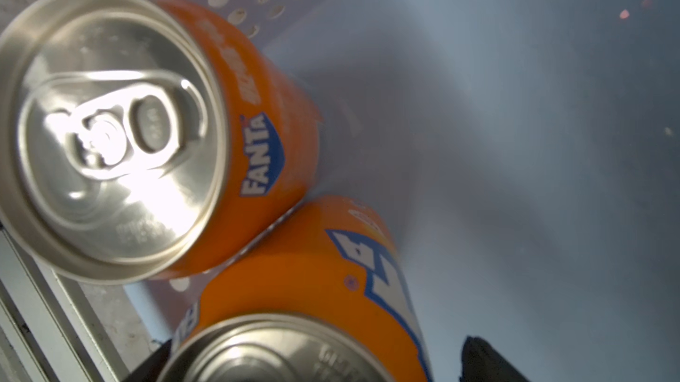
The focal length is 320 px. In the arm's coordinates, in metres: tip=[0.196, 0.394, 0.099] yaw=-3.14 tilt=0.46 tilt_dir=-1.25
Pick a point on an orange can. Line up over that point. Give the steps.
Orange can: at (147, 133)
Where the gripper would land: (351, 269)
Error right in the picture ~ -0.032 m
Error up in the picture ~ 0.058 m
Picture right, in the arm's axes = (cos(yaw), sin(yaw)) = (cos(-3.14), sin(-3.14)) = (-1.000, -0.002)
Picture up, in the arm's axes = (-sin(yaw), cos(yaw)) = (0.002, -1.000)
Move = error right * picture right + error up * picture up = -0.032 * (-1.000, -0.002) + 0.058 * (0.002, -1.000) = (0.032, -0.058) m
Target = tip + move = (0.196, 0.394) + (0.032, -0.058) = (0.228, 0.336) m
Distance to move = sqrt(0.032**2 + (-0.058)**2) = 0.066 m
Lined up before moving (within 0.02 m)? 0.066 >= 0.02, so no
